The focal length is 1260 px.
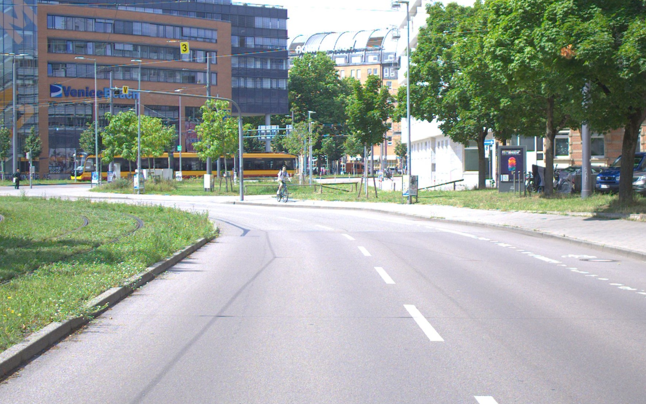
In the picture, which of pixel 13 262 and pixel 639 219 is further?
pixel 639 219

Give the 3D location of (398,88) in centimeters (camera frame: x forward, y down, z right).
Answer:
(6075, -547, 365)

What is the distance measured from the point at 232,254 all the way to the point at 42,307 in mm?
10193

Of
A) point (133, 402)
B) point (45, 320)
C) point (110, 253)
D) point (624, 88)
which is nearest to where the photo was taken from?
point (133, 402)

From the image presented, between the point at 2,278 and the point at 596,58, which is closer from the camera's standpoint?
the point at 2,278

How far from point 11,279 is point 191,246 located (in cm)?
757

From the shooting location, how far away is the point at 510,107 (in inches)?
2233

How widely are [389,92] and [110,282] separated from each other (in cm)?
4708

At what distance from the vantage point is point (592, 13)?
1311 inches

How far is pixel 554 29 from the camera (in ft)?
112

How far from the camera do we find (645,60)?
1179 inches

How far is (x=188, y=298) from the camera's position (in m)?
14.4

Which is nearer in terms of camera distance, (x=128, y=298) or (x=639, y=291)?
(x=128, y=298)

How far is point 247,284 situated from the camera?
52.9ft

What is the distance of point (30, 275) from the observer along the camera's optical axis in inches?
601

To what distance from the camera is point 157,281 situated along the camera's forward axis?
15.7m

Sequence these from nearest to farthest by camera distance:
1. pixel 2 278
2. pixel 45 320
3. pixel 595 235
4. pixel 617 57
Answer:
pixel 45 320
pixel 2 278
pixel 595 235
pixel 617 57

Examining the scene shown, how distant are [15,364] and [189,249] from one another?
12410 mm

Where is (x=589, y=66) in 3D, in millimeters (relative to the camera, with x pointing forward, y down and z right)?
(35047, -3752, 7433)

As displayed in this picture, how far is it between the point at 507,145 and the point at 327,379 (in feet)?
226

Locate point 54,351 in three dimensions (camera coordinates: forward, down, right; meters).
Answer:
(10.14, 1.20, -2.17)

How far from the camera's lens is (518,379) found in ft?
30.4

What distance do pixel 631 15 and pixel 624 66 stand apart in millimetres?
4142
